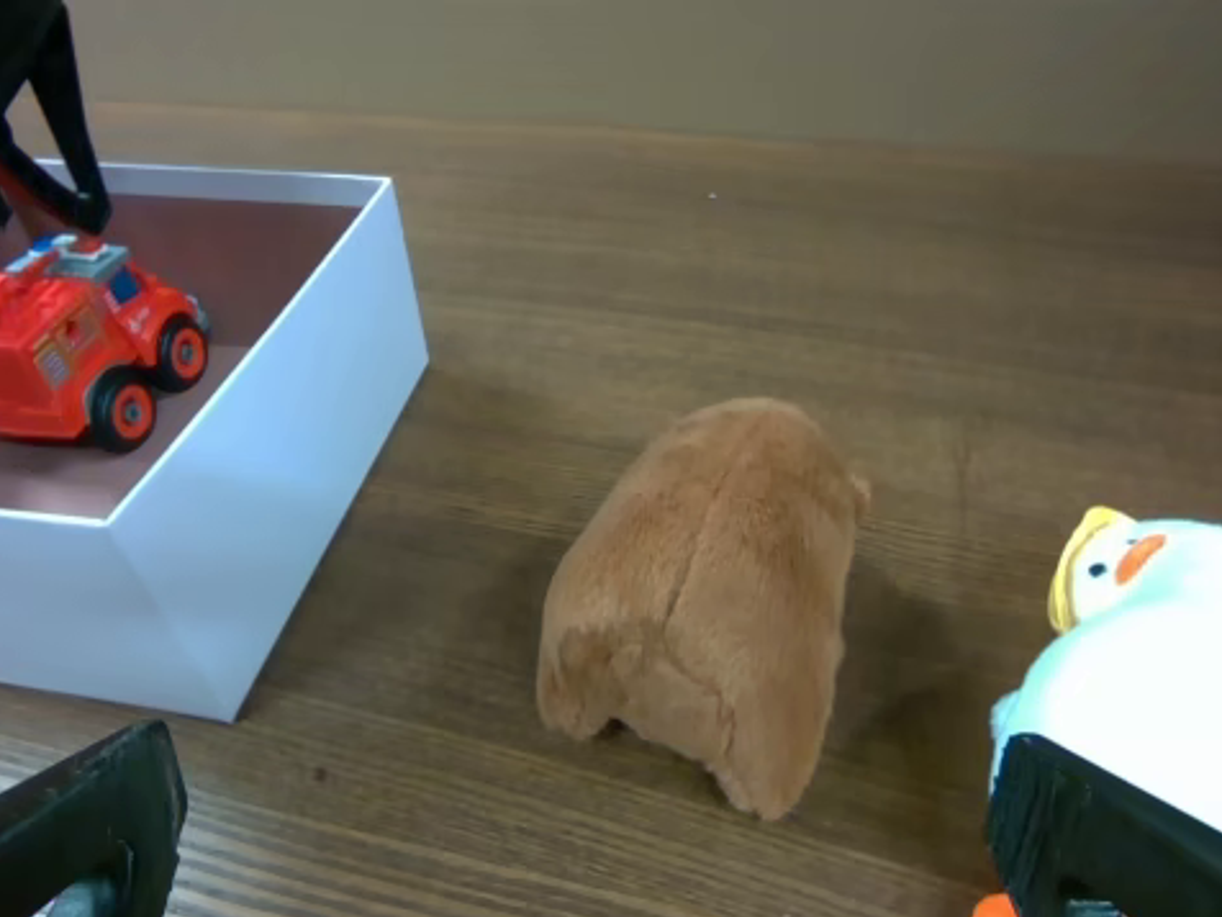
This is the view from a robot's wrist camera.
What is the position of the brown plush expressed in the camera frame? Axes: x right, y up, z backward. Answer in inches.
Answer:
[0.8, -1.7, -7.7]
Please state where the red toy fire truck is relative to the camera as three numbers (x, y, z) in inches, using axes x right, y up, z backward.
Answer:
[-8.0, 1.9, -12.5]
